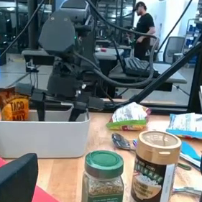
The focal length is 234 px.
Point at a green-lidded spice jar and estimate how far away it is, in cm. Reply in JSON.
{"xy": [101, 196], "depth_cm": 25.5}
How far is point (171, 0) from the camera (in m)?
4.454
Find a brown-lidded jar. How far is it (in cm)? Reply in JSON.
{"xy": [155, 173], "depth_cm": 30.4}
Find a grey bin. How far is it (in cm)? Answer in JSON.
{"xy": [40, 134], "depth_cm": 43.6}
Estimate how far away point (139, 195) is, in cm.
32.8
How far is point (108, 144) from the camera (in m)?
0.538
